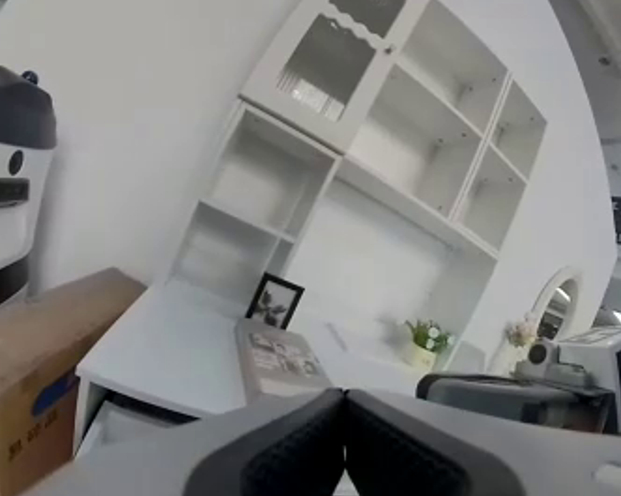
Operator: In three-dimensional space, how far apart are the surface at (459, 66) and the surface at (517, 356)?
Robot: About 155 cm
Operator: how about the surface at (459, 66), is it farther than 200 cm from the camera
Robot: No
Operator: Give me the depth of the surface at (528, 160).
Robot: About 93 cm
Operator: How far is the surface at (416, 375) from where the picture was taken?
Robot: About 93 cm
